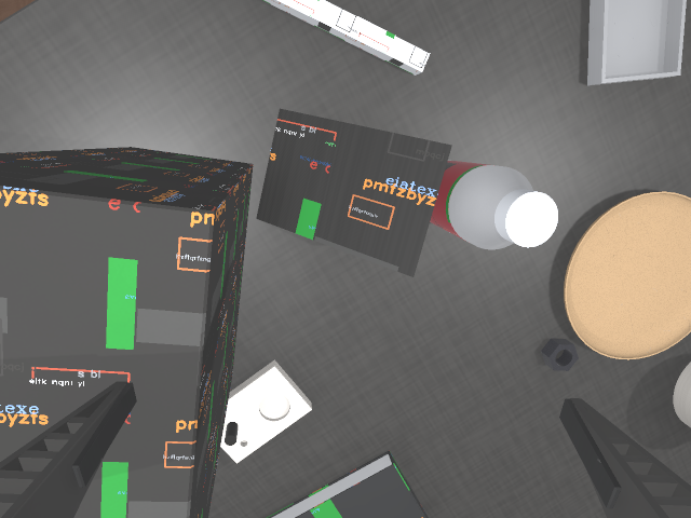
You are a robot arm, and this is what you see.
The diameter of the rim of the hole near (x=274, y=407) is 26 mm.
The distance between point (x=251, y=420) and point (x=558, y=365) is 276 mm.
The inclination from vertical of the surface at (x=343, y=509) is 90°.
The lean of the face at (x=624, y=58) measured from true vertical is 90°.
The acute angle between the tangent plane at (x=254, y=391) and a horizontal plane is 1°.
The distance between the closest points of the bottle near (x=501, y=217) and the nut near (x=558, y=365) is 148 mm.
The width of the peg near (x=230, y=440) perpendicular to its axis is 9 mm.
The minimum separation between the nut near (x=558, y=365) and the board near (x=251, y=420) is 214 mm.
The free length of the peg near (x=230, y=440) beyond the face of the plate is 18 mm.
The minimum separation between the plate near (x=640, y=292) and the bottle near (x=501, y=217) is 99 mm.
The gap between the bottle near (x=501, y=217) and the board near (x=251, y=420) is 170 mm.
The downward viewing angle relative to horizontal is 73°.
